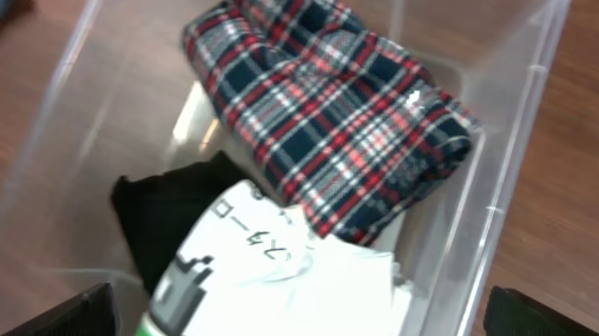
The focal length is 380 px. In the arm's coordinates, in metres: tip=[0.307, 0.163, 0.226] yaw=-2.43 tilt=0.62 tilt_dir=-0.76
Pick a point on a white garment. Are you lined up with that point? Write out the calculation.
White garment: at (300, 313)
Spot straight below the gripper: (330, 260)
Gap right in the image ~ -0.020 m
Gap up in the image ~ -0.032 m
Image right, in the arm's axes = (cos(yaw), sin(yaw)) = (cos(-2.43), sin(-2.43)) = (-0.757, -0.653)
Image up, in the arm's axes = (-sin(yaw), cos(yaw)) = (0.653, -0.757)
Move = gap right * image right + gap up * image up = -0.020 * (-0.757, -0.653) + (-0.032) * (0.653, -0.757) = (-0.006, 0.037) m
Goal = tip + move = (0.307, 0.163) + (-0.006, 0.037) = (0.301, 0.200) m
Length of the move = sqrt((-0.006)**2 + 0.037**2) = 0.037 m
Lined up (within 0.02 m)? 0.037 >= 0.02, so no
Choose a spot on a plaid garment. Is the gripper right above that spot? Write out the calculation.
Plaid garment: at (336, 110)
Spot straight below the gripper: (330, 260)
Gap right in the image ~ 0.005 m
Gap up in the image ~ 0.108 m
Image right, in the arm's axes = (cos(yaw), sin(yaw)) = (cos(-2.43), sin(-2.43)) = (-0.757, -0.653)
Image up, in the arm's axes = (-sin(yaw), cos(yaw)) = (0.653, -0.757)
Move = gap right * image right + gap up * image up = 0.005 * (-0.757, -0.653) + 0.108 * (0.653, -0.757) = (0.067, -0.085) m
Goal = tip + move = (0.307, 0.163) + (0.067, -0.085) = (0.374, 0.078) m
Length of the move = sqrt(0.067**2 + (-0.085)**2) = 0.108 m
Lined up (within 0.02 m)? 0.108 >= 0.02, so no
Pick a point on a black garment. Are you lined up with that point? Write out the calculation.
Black garment: at (162, 202)
Spot straight below the gripper: (330, 260)
Gap right in the image ~ -0.118 m
Gap up in the image ~ 0.040 m
Image right, in the arm's axes = (cos(yaw), sin(yaw)) = (cos(-2.43), sin(-2.43)) = (-0.757, -0.653)
Image up, in the arm's axes = (-sin(yaw), cos(yaw)) = (0.653, -0.757)
Move = gap right * image right + gap up * image up = -0.118 * (-0.757, -0.653) + 0.040 * (0.653, -0.757) = (0.115, 0.047) m
Goal = tip + move = (0.307, 0.163) + (0.115, 0.047) = (0.422, 0.210) m
Length of the move = sqrt(0.115**2 + 0.047**2) = 0.124 m
Lined up (within 0.02 m)? 0.124 >= 0.02, so no
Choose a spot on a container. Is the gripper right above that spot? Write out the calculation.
Container: at (471, 6)
Spot straight below the gripper: (330, 260)
Gap right in the image ~ 0.100 m
Gap up in the image ~ 0.176 m
Image right, in the arm's axes = (cos(yaw), sin(yaw)) = (cos(-2.43), sin(-2.43)) = (-0.757, -0.653)
Image up, in the arm's axes = (-sin(yaw), cos(yaw)) = (0.653, -0.757)
Move = gap right * image right + gap up * image up = 0.100 * (-0.757, -0.653) + 0.176 * (0.653, -0.757) = (0.039, -0.199) m
Goal = tip + move = (0.307, 0.163) + (0.039, -0.199) = (0.346, -0.036) m
Length of the move = sqrt(0.039**2 + (-0.199)**2) = 0.203 m
Lined up (within 0.02 m)? 0.203 >= 0.02, so no
